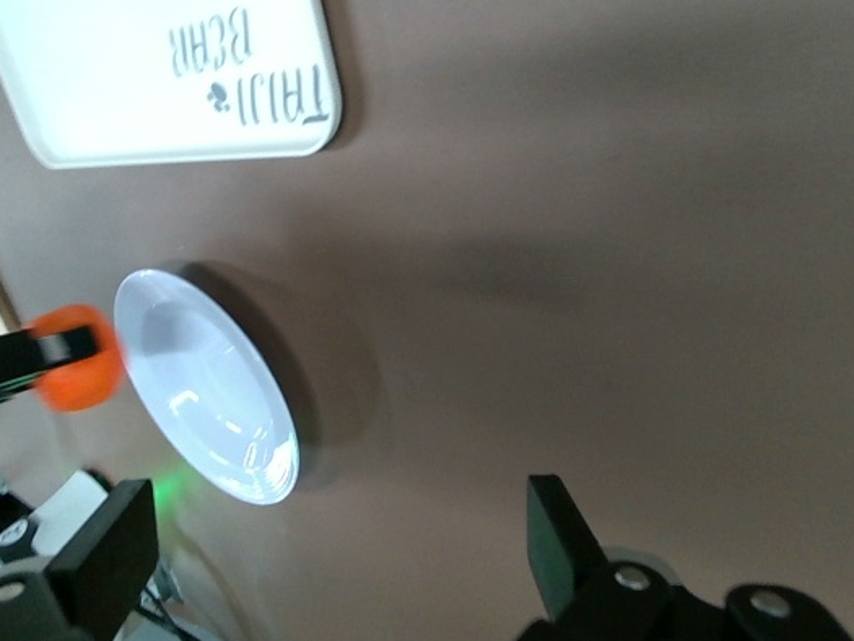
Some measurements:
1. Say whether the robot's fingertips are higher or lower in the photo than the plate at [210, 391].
lower
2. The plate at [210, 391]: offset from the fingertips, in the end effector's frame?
left 5.5 inches, down 4.1 inches, forward 15.0 inches
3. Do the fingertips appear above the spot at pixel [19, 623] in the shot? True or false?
true
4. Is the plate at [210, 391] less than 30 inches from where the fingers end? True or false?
true
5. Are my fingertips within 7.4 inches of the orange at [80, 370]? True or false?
false
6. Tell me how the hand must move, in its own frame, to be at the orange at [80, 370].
left 8.4 inches, down 2.4 inches, forward 11.9 inches
